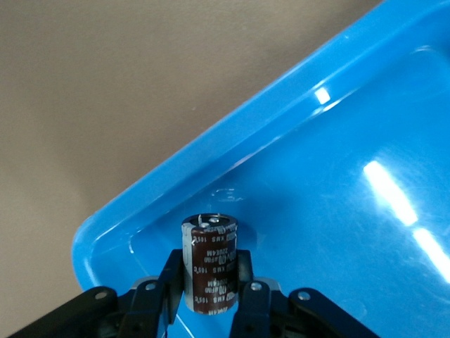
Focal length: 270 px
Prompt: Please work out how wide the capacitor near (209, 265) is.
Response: 27 mm

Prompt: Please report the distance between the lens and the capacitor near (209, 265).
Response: 135 mm

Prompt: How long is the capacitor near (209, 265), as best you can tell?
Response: 52 mm

